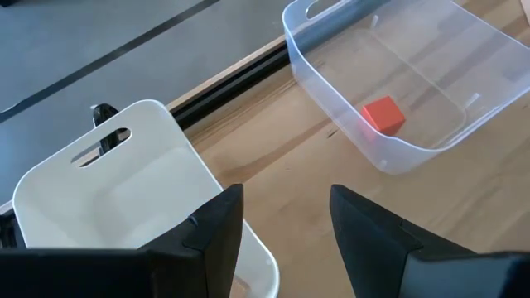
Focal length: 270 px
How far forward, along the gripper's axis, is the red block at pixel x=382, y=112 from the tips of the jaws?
about 16.2 centimeters
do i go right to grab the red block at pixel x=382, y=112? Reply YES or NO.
YES
